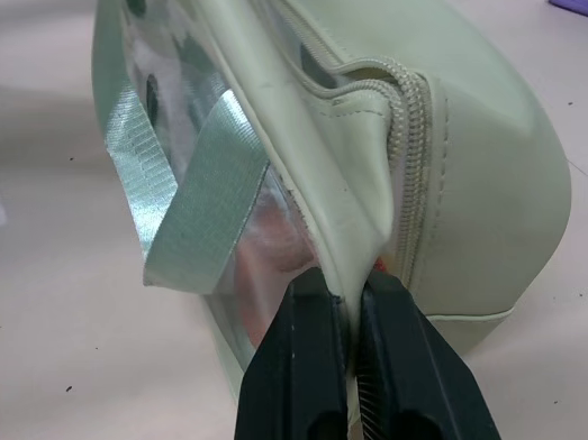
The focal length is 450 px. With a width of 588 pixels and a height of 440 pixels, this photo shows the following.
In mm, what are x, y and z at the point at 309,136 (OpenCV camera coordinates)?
(3, -16, 88)

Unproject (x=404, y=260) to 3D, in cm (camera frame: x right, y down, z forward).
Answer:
(2.9, 1.1, 11.6)

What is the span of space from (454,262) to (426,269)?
1.0 centimetres

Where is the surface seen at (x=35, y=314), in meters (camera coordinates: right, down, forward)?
(-0.125, 0.046, 0.213)

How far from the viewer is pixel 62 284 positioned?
22.5cm

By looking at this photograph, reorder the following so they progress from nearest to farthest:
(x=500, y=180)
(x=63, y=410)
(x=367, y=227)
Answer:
(x=367, y=227) → (x=500, y=180) → (x=63, y=410)

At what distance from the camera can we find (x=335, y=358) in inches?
2.58

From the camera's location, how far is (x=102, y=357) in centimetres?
20.1

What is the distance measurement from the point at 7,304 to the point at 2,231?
5.0cm

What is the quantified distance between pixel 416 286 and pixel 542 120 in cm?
6.2

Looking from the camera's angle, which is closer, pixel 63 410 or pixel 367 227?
pixel 367 227

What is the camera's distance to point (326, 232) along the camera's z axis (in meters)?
0.08

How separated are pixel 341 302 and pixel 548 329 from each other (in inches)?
7.35

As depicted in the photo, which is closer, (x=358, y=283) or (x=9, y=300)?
(x=358, y=283)

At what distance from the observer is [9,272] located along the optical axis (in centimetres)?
22.8

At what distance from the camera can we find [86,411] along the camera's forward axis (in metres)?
0.18

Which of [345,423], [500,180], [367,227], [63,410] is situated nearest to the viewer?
[345,423]

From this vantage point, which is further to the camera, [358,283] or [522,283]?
[522,283]

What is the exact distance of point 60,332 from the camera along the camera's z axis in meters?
0.21

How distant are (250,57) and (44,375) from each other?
0.18m

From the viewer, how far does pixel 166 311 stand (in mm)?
217

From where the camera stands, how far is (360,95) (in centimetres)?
9.9
